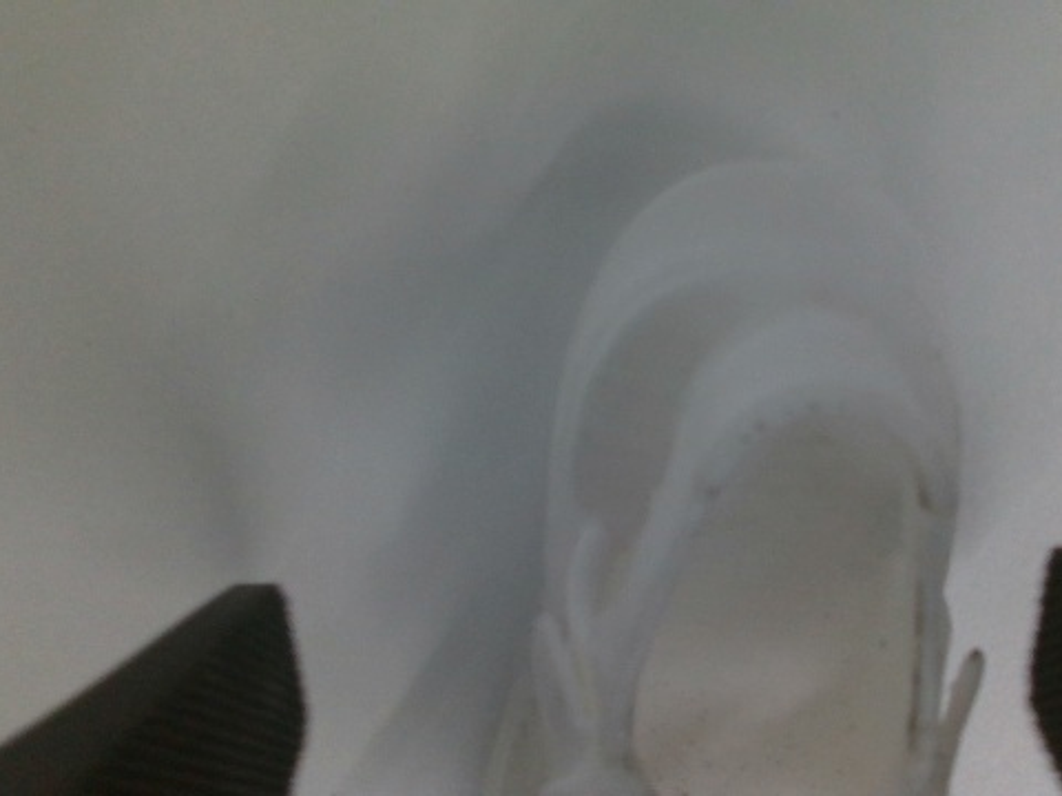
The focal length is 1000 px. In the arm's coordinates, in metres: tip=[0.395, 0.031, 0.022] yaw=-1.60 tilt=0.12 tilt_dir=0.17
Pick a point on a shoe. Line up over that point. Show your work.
Shoe: pixel (764, 556)
Going straight down, the gripper lands at: (659, 585)
Gap right in the picture ≈ 0.014 m
Gap up in the picture ≈ 0.004 m
Picture right, in the arm's axes = (cos(yaw), sin(yaw)) = (cos(-1.60), sin(-1.60)) = (-0.029, -1.000)
Picture up, in the arm's axes = (-sin(yaw), cos(yaw)) = (1.000, -0.029)
Move = gap right × picture right + gap up × picture up = 0.014 × (-0.029, -1.000) + 0.004 × (1.000, -0.029) = (0.004, -0.014) m
Goal = tip + move = (0.395, 0.031) + (0.004, -0.014) = (0.399, 0.017) m
Length of the move = √(0.004² + (-0.014)²) = 0.015 m
Already lined up (within 0.02 m)? 0.015 < 0.02, so yes
